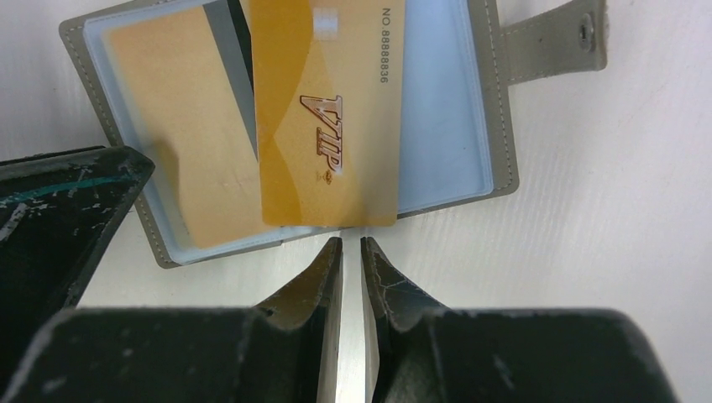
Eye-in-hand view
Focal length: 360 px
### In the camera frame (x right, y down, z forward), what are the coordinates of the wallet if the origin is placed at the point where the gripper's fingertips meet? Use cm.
(4.5, -7.2, -1.3)

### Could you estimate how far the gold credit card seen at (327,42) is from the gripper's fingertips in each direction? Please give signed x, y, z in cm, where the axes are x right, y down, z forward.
(-0.8, -7.4, -2.1)

